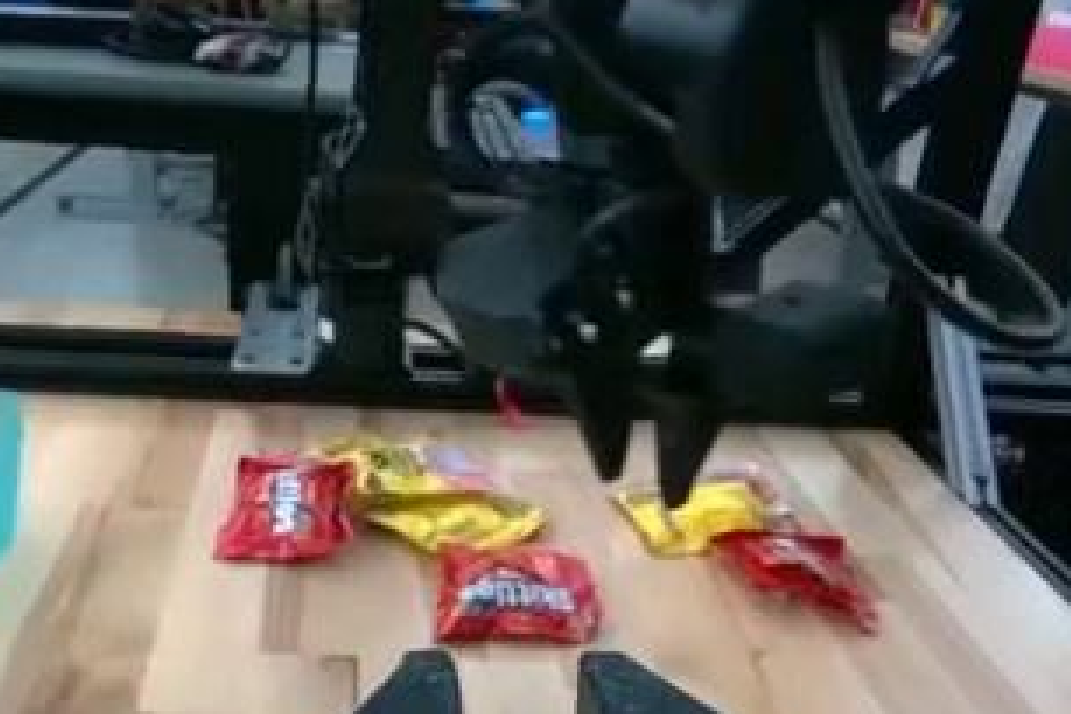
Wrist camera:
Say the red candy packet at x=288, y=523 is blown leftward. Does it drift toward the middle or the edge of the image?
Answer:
The edge.
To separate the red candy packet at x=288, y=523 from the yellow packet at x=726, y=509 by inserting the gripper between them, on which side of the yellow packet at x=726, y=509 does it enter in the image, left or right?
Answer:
Left.
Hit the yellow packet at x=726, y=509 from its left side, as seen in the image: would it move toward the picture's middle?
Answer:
No.
